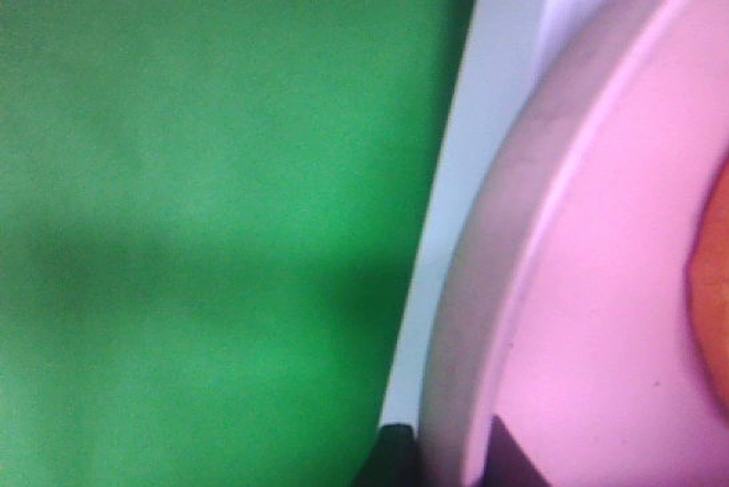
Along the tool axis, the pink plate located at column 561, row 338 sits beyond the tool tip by 2.1 centimeters.
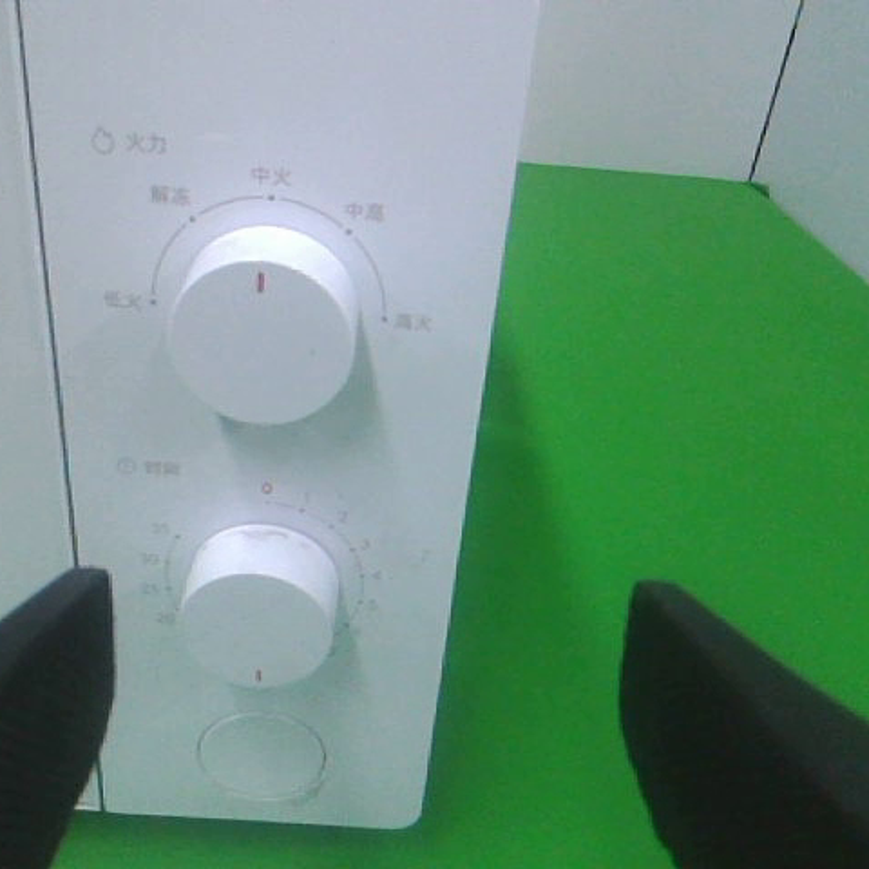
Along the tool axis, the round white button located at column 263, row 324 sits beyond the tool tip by 6.5 centimeters.
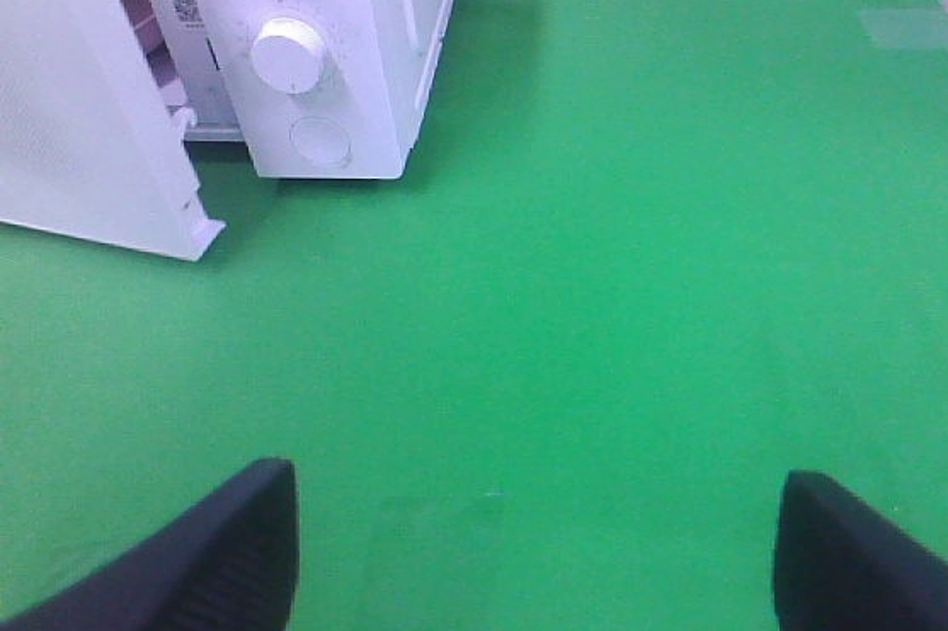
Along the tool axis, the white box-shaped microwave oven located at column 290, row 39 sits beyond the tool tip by 35.6 centimeters.
